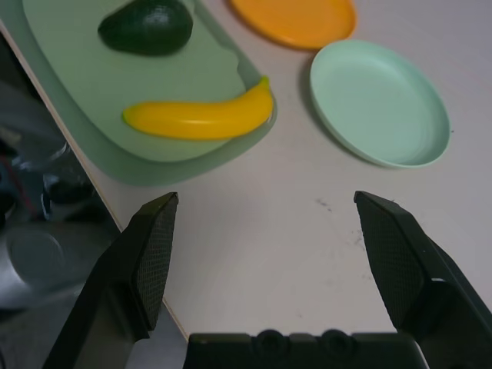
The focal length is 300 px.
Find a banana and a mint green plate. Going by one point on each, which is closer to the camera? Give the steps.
Banana: pixel (231, 118), depth ≈ 29.5 cm
Mint green plate: pixel (377, 103), depth ≈ 38.3 cm
Depths: 29.5 < 38.3
Closer: banana
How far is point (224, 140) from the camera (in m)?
0.310
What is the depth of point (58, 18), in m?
0.320
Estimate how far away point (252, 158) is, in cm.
31.1
